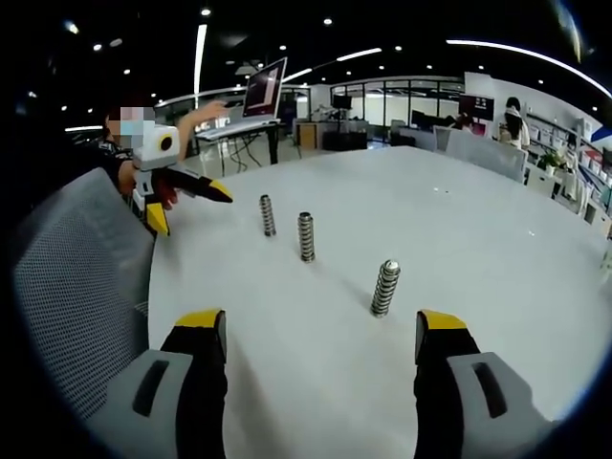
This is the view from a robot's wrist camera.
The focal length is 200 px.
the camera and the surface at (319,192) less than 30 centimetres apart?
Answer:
no
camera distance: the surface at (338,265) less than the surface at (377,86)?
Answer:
yes
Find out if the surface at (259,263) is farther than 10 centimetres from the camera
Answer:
yes
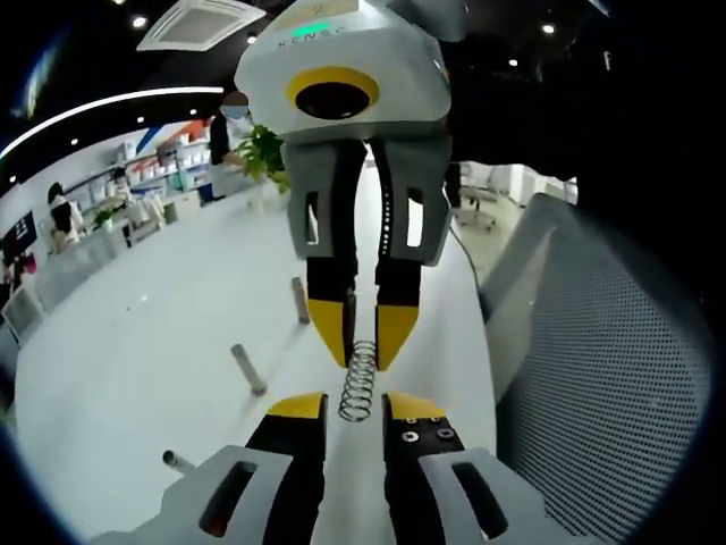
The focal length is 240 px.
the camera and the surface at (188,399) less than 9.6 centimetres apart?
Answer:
no
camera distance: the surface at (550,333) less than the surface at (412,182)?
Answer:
no
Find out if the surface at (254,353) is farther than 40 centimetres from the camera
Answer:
no
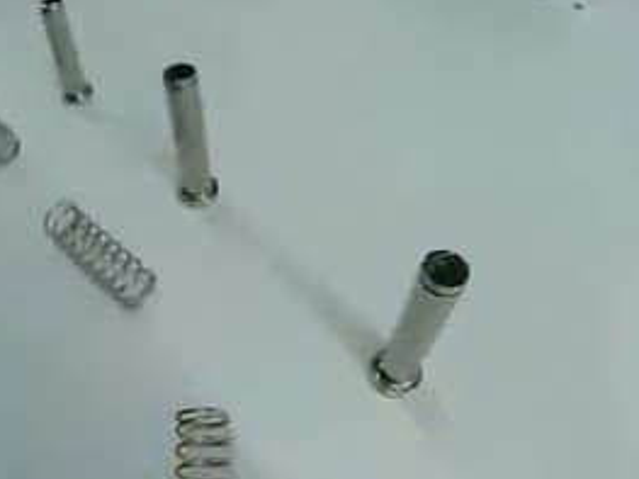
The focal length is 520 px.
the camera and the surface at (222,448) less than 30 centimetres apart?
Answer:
yes
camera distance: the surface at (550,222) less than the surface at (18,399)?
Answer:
no
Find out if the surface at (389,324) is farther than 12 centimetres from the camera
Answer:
yes
